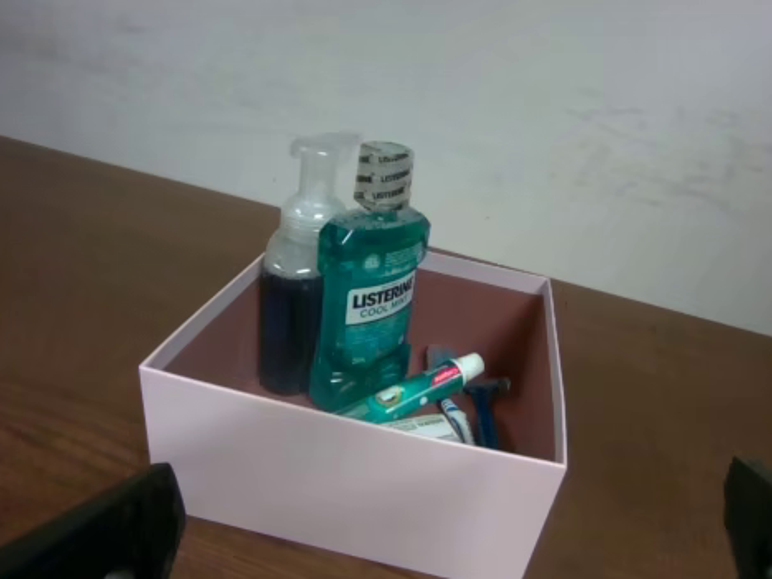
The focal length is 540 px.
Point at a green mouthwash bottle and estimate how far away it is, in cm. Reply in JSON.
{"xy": [372, 239], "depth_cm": 30.6}
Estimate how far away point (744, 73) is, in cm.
49.3
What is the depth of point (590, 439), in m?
0.389
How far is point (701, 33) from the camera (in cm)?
48.9
